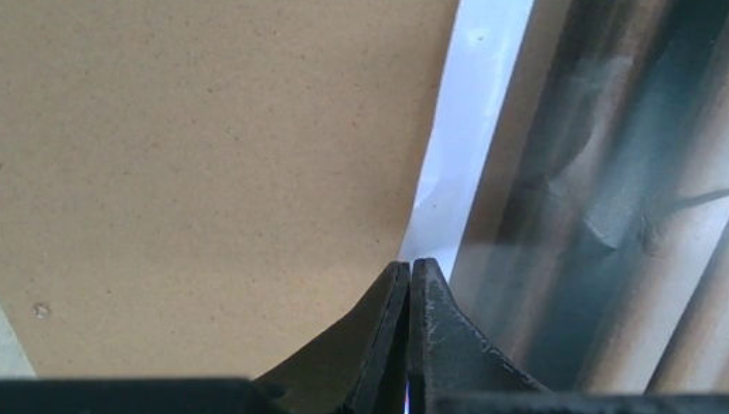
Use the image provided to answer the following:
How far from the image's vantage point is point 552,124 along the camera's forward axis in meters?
0.146

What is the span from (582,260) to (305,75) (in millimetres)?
87

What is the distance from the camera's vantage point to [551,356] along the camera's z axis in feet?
0.566

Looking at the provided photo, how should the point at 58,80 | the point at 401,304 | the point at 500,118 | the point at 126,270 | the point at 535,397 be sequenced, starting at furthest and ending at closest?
the point at 126,270 > the point at 58,80 > the point at 500,118 > the point at 401,304 > the point at 535,397

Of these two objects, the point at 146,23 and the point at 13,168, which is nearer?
the point at 146,23

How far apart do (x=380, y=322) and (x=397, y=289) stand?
0.019 metres

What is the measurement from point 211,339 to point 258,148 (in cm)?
6.4

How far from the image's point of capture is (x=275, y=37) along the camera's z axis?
15.2 cm

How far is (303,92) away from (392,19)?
3.0 centimetres

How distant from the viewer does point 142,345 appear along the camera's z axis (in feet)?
0.653

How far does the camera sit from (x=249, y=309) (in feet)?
0.611

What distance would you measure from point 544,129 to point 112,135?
0.115 m

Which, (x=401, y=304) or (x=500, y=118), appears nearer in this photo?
(x=401, y=304)

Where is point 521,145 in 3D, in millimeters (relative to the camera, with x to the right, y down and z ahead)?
(40, -16, 150)

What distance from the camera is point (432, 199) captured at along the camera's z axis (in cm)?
15.9

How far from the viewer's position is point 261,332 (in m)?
0.189

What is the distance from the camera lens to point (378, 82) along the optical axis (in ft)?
0.497

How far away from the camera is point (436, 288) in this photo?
0.394ft

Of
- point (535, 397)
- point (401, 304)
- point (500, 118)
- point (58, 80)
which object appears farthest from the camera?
point (58, 80)

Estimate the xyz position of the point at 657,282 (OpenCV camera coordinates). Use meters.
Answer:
(0.080, 0.021, 0.158)

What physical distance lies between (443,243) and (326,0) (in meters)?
0.069

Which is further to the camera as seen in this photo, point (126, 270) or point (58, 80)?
point (126, 270)

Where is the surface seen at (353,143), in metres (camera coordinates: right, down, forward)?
(-0.002, -0.016, 0.159)
